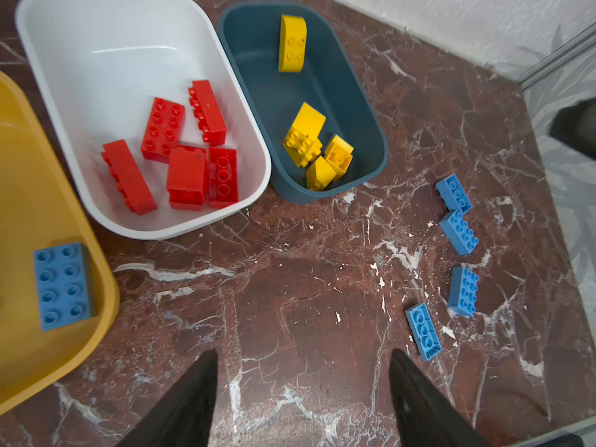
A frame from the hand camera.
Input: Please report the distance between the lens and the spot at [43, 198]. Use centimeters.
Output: Around 24.0 centimeters
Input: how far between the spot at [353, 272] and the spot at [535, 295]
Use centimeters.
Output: Around 40.4 centimeters
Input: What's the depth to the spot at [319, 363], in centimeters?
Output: Around 29.7 centimeters
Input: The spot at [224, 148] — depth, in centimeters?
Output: Around 31.5 centimeters
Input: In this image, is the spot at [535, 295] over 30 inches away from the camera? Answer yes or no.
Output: No
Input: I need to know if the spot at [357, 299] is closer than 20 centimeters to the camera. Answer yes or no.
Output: No
